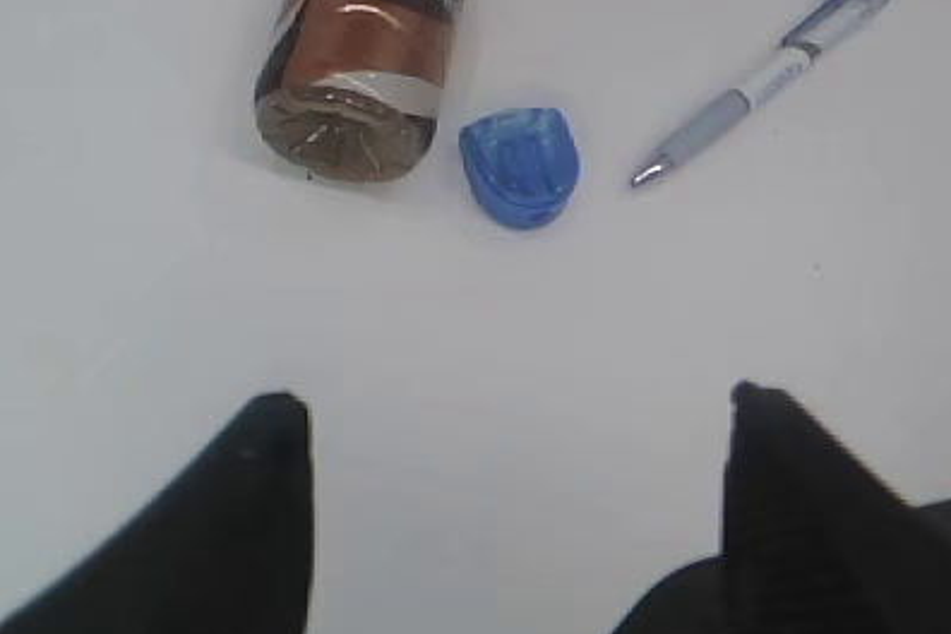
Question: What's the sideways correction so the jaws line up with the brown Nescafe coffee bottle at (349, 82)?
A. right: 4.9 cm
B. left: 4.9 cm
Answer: B. left: 4.9 cm

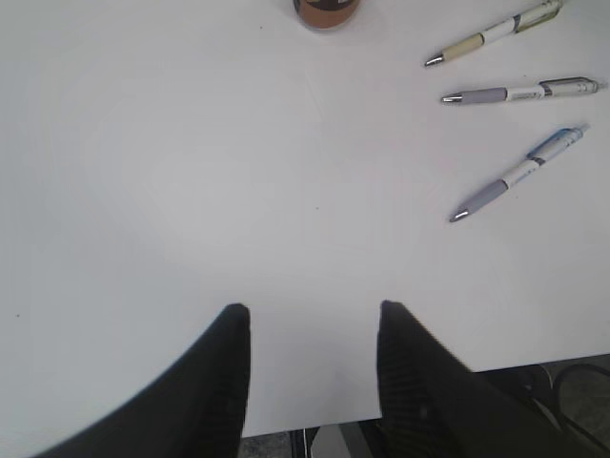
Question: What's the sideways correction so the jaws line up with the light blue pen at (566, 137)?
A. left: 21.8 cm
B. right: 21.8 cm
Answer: B. right: 21.8 cm

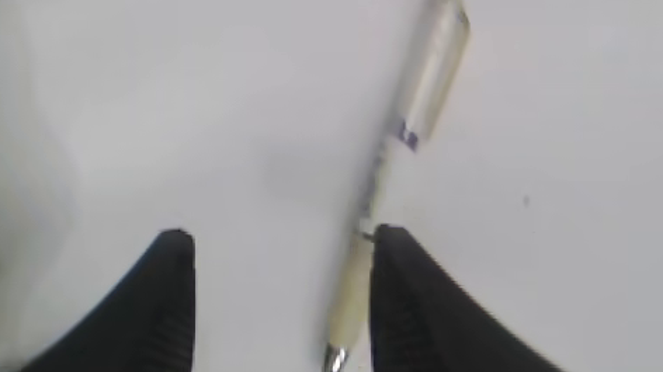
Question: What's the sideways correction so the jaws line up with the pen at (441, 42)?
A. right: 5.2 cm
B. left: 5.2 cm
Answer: A. right: 5.2 cm

